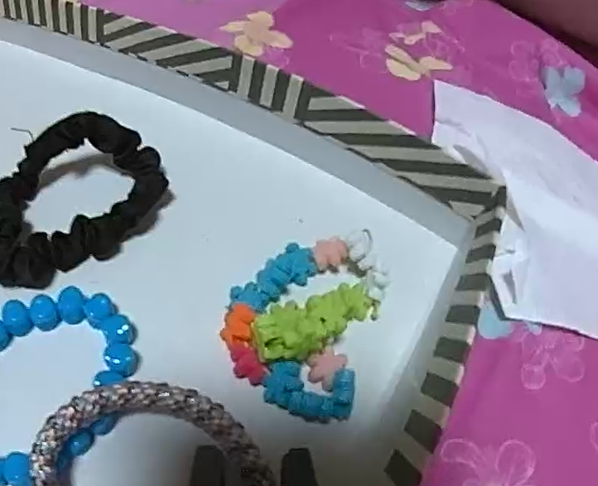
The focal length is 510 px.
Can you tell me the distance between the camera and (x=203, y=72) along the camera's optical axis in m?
0.20

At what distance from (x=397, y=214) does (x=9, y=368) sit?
0.486 feet

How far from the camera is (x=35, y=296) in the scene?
0.15 meters

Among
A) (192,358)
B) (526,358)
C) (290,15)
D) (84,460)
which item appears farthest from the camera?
(290,15)

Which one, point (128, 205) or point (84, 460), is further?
point (128, 205)

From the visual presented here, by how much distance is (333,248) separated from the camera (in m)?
0.17

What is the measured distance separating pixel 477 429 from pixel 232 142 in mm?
142

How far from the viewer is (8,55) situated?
22.7 centimetres

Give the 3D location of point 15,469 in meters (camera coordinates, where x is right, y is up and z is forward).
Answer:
(-0.074, -0.057, 0.108)

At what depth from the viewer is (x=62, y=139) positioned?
166mm

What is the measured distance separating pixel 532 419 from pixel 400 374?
5.3 cm

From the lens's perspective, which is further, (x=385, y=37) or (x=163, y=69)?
(x=385, y=37)

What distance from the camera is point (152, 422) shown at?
0.13m

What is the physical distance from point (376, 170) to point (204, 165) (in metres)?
0.07

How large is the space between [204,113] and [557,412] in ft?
0.60

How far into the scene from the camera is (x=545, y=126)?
0.867 ft

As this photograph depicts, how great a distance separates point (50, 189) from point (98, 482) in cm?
11.1

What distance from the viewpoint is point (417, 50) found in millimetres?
290

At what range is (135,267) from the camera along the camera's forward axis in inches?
6.33

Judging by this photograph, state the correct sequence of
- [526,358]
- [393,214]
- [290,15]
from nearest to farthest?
[526,358]
[393,214]
[290,15]

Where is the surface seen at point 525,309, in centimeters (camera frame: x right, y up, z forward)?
(8.7, -2.2, 17.9)

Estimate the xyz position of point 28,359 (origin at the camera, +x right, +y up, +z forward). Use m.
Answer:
(-0.081, -0.033, 0.134)

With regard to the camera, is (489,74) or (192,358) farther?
(489,74)
